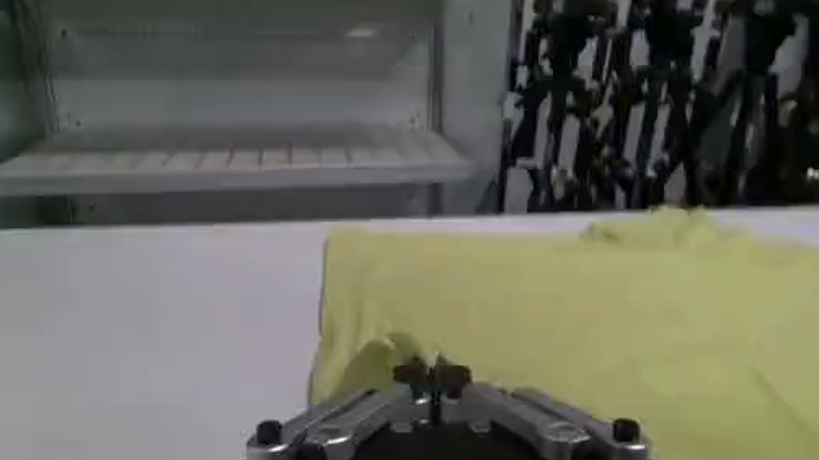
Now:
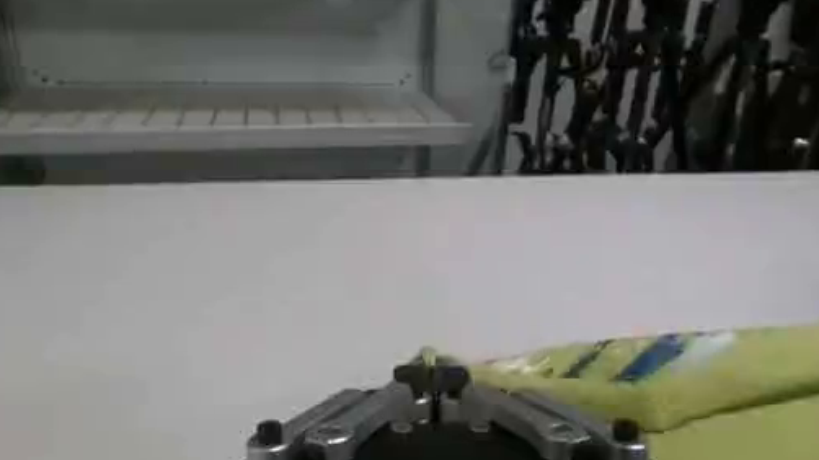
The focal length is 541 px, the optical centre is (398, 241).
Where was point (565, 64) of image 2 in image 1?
[570, 101]
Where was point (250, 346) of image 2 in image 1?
[233, 377]
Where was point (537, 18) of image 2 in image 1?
[542, 57]
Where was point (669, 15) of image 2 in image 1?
[673, 52]
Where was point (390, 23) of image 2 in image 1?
[401, 65]
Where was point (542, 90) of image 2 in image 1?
[547, 127]
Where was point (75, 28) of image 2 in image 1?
[107, 76]
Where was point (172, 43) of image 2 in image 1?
[195, 88]
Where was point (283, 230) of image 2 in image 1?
[277, 269]
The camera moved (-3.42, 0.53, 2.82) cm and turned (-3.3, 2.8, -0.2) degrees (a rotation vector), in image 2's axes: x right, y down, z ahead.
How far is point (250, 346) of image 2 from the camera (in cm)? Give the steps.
In image 1: (233, 377)
Lens distortion: small
Without the rotation = (233, 377) rotated by (3.3, -2.8, 0.2) degrees = (206, 346)
Parallax in x = 206 - 250 = -44 px
Pixels from centre = 206 - 398 = -192 px
Depth = (focal length * move right - pixels from centre * move ahead) / parallax = (541 * (-3.42) - (-192) * 2.82) / (-44) = (-1850.22 - (-541.44)) / (-44) = -1308.78 / (-44) = 29.7 cm
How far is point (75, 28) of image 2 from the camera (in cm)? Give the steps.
In image 1: (107, 76)
Lens distortion: small
Without the rotation = (107, 76) rotated by (3.3, -2.8, 0.2) degrees = (66, 35)
Parallax in x = 66 - 75 = -9 px, too small to triangulate
Estimated depth ~ 111.5 cm
